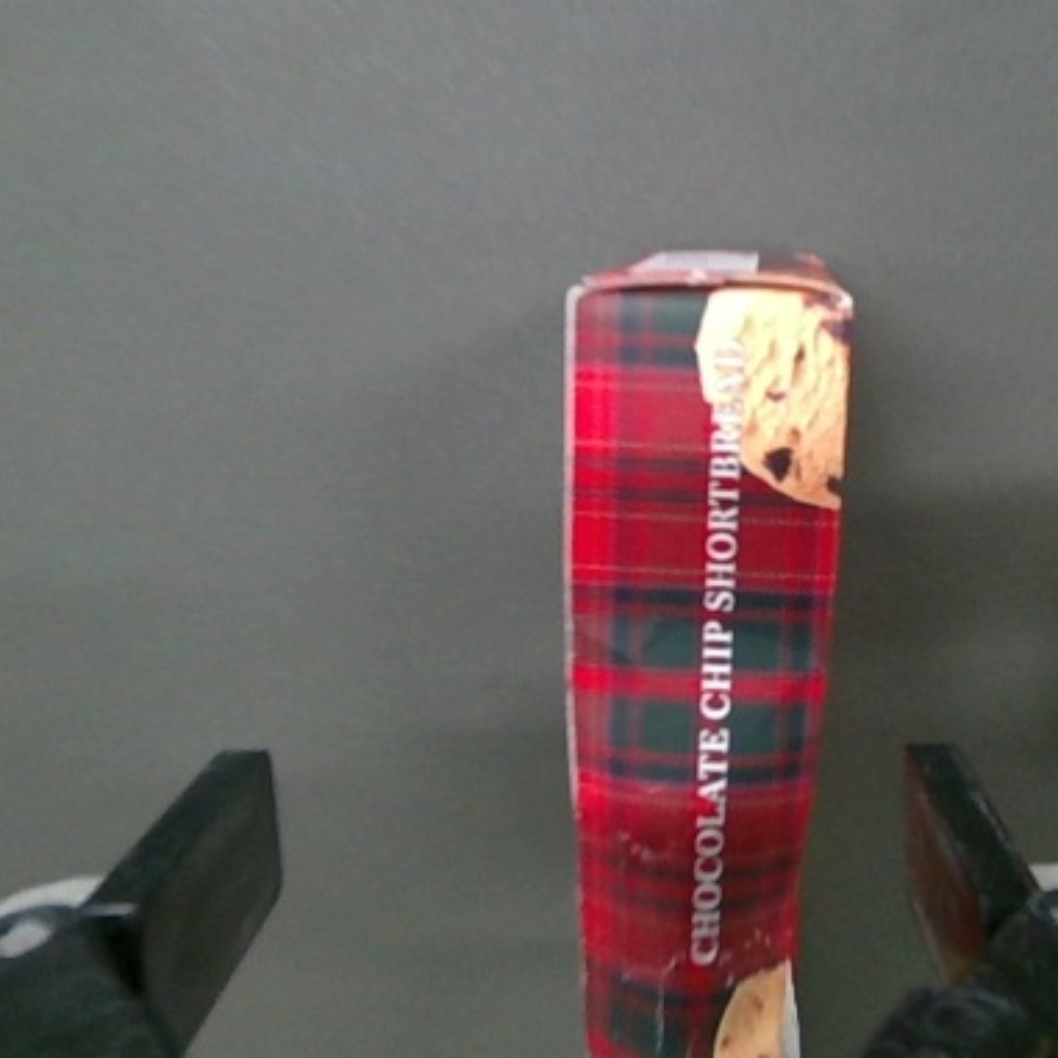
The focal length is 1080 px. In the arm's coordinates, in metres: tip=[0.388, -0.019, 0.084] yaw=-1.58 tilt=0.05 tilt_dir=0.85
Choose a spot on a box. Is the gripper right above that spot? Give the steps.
Box: at (703, 642)
Going straight down, the gripper lands at: (580, 751)
Gap right in the picture: about 0.019 m
Gap up in the picture: about 0.019 m
Picture right, in the arm's axes = (cos(yaw), sin(yaw)) = (cos(-1.58), sin(-1.58)) = (-0.009, -1.000)
Picture up, in the arm's axes = (-sin(yaw), cos(yaw)) = (1.000, -0.009)
Move = gap right * picture right + gap up * picture up = 0.019 * (-0.009, -1.000) + 0.019 * (1.000, -0.009) = (0.019, -0.019) m
Target = tip + move = (0.388, -0.019) + (0.019, -0.019) = (0.407, -0.038) m
Length of the move = sqrt(0.019^2 + (-0.019)^2) = 0.027 m
Lined up (within 0.02 m)? 0.027 >= 0.02, so no
